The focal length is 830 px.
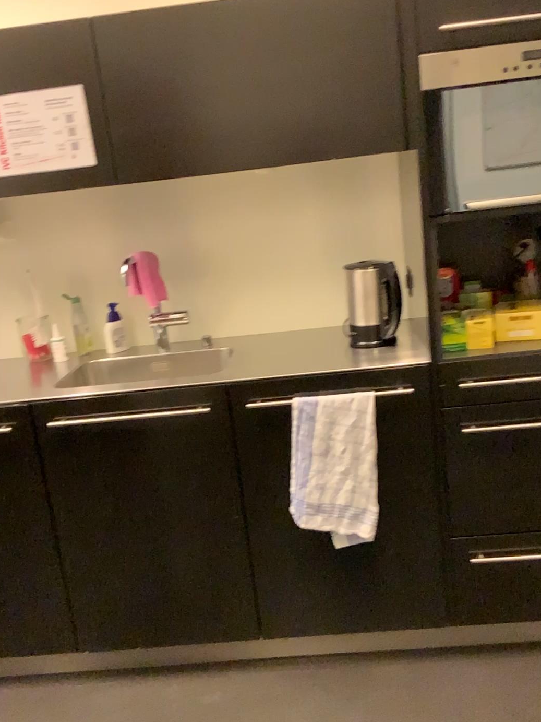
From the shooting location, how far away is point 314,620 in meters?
2.41

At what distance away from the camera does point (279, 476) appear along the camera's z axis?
2290 millimetres

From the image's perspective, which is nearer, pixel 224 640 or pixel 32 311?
pixel 224 640

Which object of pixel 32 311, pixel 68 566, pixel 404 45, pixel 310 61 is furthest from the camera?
pixel 32 311

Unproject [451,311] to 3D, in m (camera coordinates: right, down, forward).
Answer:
(0.54, -0.15, 2.47)

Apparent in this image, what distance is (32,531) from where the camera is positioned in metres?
2.40

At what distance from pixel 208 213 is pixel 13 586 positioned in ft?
4.30

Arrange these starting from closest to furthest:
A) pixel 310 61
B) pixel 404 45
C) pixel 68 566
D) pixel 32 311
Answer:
pixel 404 45, pixel 310 61, pixel 68 566, pixel 32 311

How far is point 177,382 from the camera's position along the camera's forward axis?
231cm

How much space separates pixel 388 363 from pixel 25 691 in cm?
145

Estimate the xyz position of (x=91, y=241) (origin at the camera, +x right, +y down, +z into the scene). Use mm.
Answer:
(-600, -400, 2804)

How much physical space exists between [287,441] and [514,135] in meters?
0.97

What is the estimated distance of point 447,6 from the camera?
1973 mm

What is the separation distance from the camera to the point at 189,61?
7.52ft

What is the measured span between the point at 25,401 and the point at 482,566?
136cm

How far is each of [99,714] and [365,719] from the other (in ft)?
2.45

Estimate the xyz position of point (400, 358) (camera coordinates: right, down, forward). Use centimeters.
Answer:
(36, -1, 231)

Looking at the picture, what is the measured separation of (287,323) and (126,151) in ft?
2.59

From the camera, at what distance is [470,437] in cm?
222

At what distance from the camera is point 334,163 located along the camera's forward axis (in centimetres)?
263

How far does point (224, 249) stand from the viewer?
2.77 metres

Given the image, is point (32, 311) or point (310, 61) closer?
point (310, 61)
